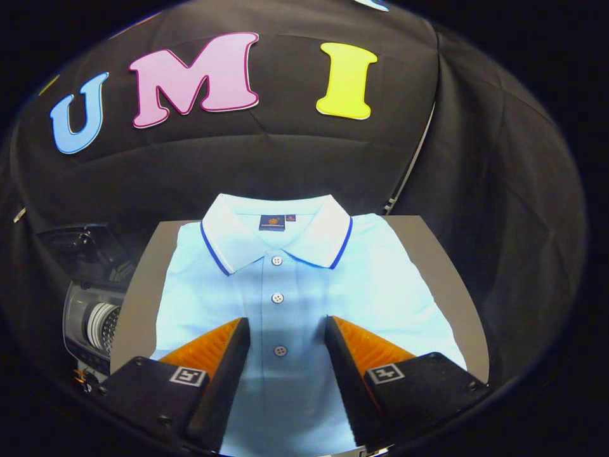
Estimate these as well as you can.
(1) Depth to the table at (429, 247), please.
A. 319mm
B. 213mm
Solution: B
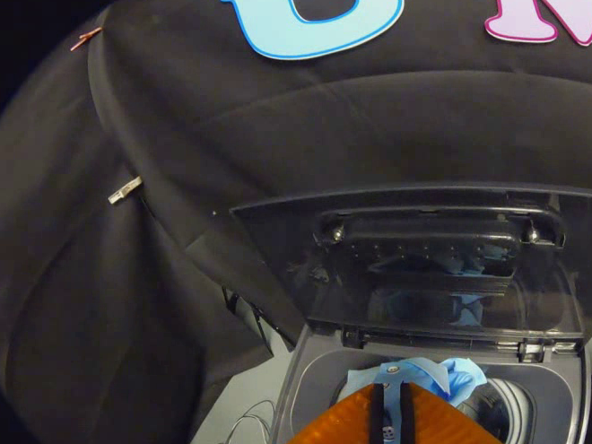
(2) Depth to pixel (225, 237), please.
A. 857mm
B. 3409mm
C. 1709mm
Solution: A
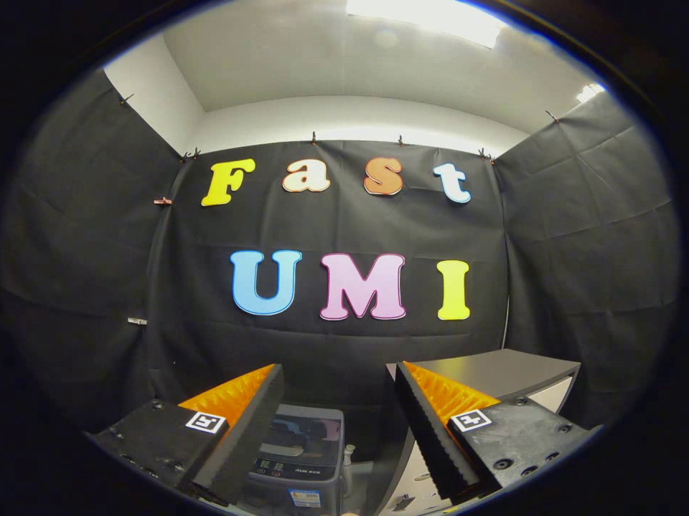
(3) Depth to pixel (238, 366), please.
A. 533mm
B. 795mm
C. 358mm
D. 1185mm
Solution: B
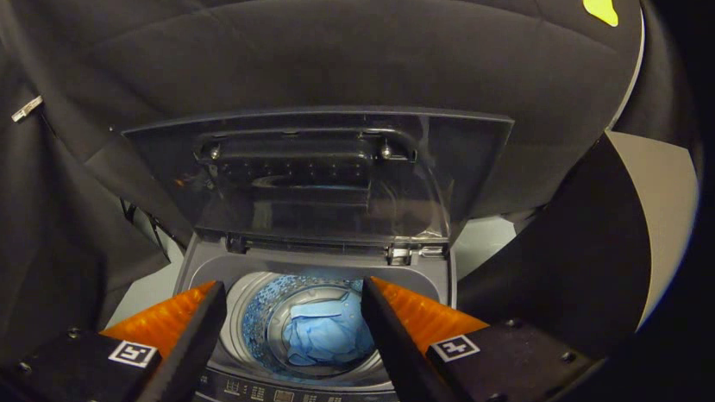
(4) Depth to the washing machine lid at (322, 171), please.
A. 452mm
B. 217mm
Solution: B
